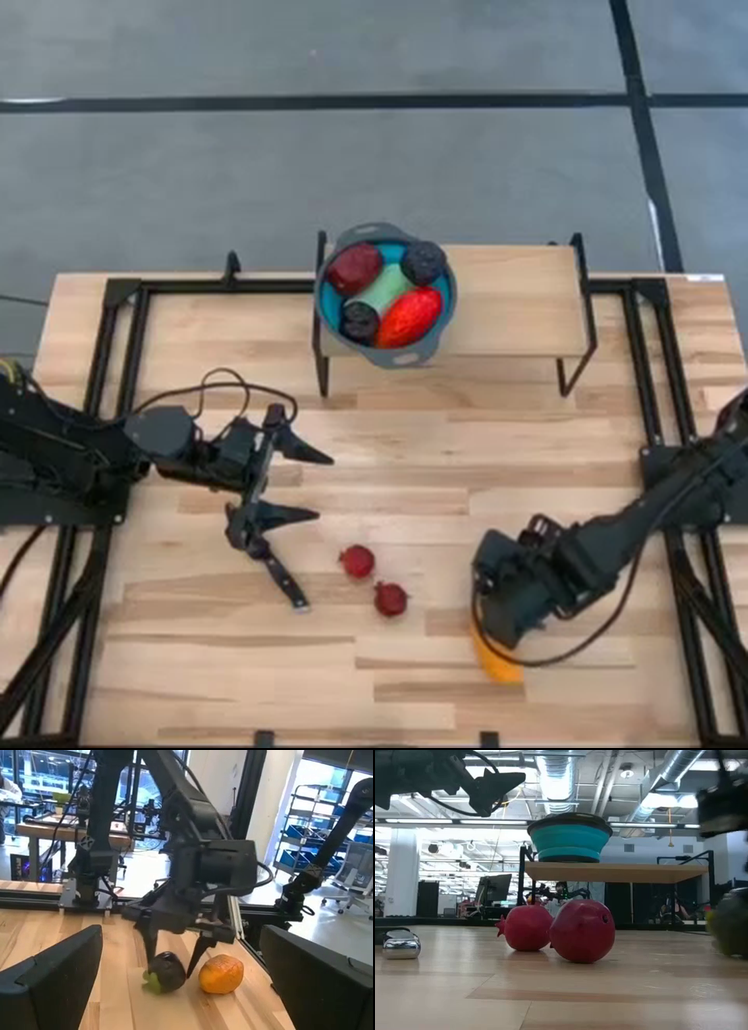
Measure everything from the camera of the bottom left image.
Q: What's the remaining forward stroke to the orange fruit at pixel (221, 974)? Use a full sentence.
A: The axial distance from the jaws to the orange fruit at pixel (221, 974) is 23.4 centimeters.
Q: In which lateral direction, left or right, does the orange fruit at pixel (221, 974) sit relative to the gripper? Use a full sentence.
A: Aligning the TCP with the orange fruit at pixel (221, 974) requires a shift to the right.
